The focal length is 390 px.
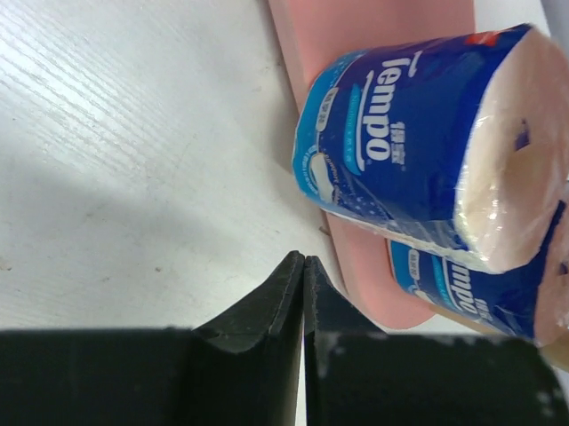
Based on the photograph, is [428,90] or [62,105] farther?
[62,105]

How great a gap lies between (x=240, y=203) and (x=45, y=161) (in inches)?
4.12

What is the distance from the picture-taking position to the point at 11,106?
17.7 centimetres

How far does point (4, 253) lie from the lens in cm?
18.6

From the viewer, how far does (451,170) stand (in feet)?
0.457

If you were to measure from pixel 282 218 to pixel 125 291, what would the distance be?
10.7 cm

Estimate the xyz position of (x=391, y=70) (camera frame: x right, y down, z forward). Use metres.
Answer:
(0.049, -0.065, 0.173)

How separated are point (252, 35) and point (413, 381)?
9.18 inches

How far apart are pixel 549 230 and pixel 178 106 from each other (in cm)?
21.4

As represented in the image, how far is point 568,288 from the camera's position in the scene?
0.724ft

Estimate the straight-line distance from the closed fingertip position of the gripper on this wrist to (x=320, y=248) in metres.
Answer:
0.147

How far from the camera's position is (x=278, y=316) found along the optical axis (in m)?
0.086

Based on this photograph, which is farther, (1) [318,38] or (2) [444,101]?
(1) [318,38]

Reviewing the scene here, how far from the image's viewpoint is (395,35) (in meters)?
0.252

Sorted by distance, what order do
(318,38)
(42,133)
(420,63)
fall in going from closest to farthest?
1. (420,63)
2. (42,133)
3. (318,38)

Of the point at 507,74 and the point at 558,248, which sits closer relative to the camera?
the point at 507,74

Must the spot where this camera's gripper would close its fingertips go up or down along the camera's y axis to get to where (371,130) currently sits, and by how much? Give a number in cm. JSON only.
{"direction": "up", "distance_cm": 5.6}

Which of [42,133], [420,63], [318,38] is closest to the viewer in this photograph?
[420,63]

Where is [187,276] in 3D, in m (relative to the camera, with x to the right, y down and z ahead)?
(-0.058, 0.039, 0.238)

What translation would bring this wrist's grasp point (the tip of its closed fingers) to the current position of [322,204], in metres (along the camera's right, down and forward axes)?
(0.015, -0.024, 0.075)

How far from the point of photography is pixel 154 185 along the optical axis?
217 millimetres

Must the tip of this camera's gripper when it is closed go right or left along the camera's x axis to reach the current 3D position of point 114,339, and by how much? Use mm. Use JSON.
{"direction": "left", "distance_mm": 23}

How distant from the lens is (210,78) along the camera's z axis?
22.1 centimetres

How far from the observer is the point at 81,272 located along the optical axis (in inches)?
8.11

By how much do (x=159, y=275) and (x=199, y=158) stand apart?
7.2 centimetres

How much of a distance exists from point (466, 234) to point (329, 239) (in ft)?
0.510

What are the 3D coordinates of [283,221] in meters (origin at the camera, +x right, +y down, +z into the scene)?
(0.000, 0.006, 0.270)
